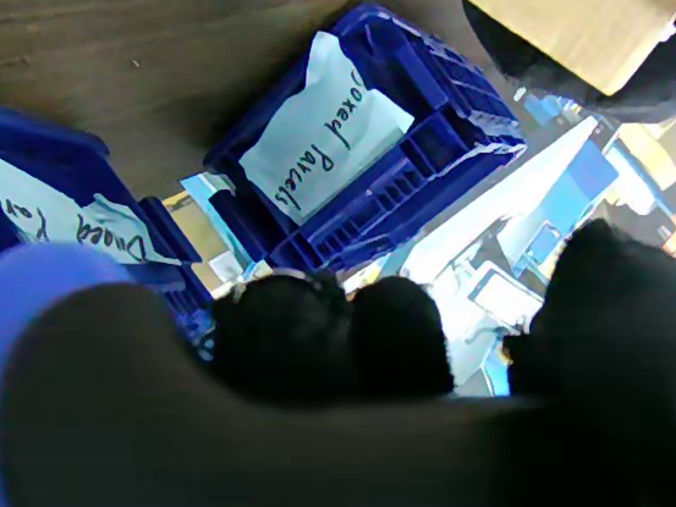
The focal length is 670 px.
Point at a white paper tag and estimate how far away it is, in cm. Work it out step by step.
Pixel: (336, 126)
Opposite edges: (254, 186), (363, 82)
Apparent size = sqrt((363 - 254)**2 + (186 - 82)**2) = 151 px
Real size ~ 12.5 cm
Distance = focal length * real size / apparent size = 670 * 12.5 / 151 = 55.5 cm
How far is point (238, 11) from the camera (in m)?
0.418
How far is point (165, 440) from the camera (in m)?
0.073
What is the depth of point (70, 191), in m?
0.352
